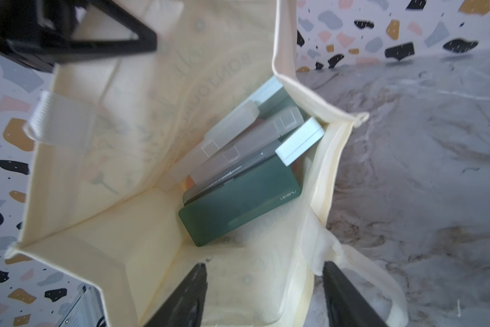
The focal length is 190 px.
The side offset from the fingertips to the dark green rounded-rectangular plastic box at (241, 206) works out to 37 mm left.
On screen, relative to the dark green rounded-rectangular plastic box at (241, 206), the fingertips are lower.
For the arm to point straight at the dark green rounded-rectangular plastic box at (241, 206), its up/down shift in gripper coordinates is 90 mm down.
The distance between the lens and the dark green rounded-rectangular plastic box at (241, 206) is 281 mm.
